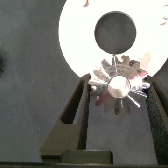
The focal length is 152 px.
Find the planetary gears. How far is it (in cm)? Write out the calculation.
Position in the image: (117, 86)
Opposite edges: (92, 71), (144, 96)
Span in pixels = √((144 - 92)² + (96 - 71)²) = 58 px
True span ≈ 4.0 cm
Distance from the camera = focal length × true span / span in pixels = 152 × 4.0 / 58 = 10.5 cm
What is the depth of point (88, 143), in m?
0.215
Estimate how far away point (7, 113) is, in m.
0.212
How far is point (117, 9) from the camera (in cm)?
17.5
